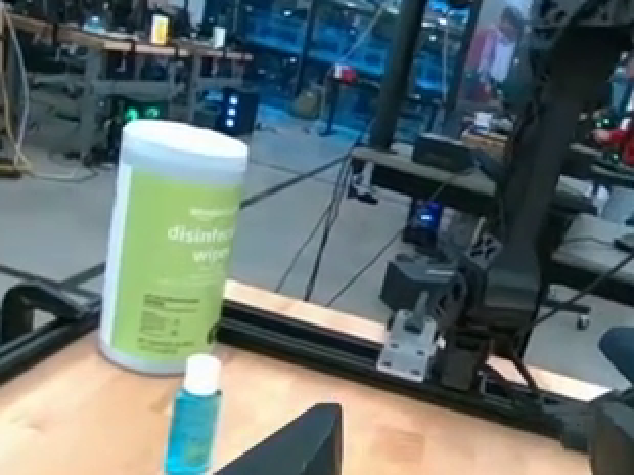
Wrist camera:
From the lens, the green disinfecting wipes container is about 539 mm away.
